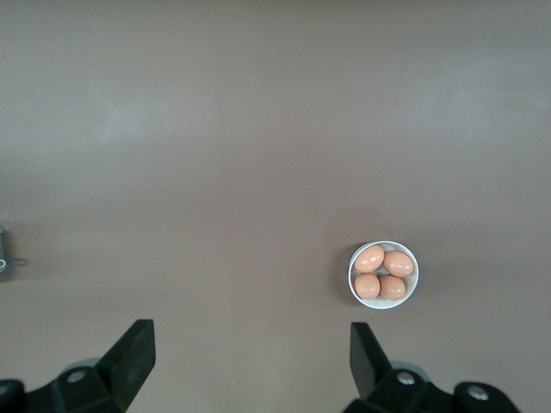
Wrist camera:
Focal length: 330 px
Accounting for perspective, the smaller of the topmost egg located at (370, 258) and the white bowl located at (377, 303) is the topmost egg.
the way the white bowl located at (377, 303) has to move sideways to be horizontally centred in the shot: left.
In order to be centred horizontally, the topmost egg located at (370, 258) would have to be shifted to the left.
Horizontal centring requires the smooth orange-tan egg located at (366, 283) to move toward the left.
